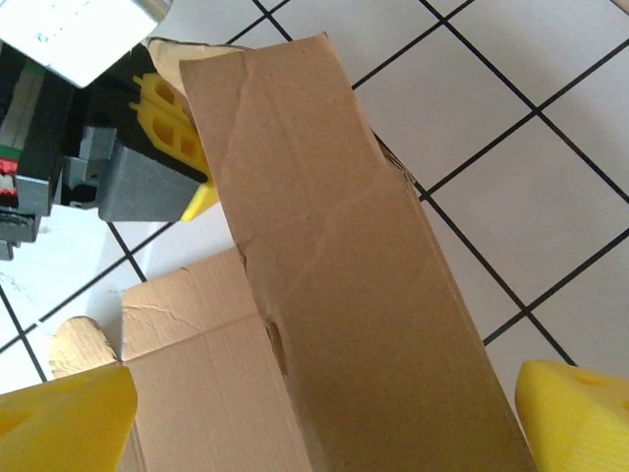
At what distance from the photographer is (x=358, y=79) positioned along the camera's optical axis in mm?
297

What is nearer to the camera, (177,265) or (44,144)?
(44,144)

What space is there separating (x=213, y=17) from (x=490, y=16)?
0.223 metres

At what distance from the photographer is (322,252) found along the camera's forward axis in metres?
0.098

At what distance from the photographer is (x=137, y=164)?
0.483 ft

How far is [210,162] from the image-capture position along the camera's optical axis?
0.350ft

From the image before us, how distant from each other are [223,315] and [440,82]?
0.764 ft

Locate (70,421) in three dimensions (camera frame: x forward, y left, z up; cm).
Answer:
(7.1, 4.5, -3.3)

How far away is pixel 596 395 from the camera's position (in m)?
0.070

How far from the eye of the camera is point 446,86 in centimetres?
28.6

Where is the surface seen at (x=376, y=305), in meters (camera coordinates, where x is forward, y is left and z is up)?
(0.094, -0.015, -0.016)

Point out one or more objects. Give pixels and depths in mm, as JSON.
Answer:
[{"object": "paper box", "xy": [197, 393], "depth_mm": 265}]

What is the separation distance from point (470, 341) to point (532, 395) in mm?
17

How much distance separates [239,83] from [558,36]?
0.282m

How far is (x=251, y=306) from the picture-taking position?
272mm

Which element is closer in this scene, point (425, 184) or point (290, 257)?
point (290, 257)

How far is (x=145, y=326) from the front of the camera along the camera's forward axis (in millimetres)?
279

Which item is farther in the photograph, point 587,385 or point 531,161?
point 531,161
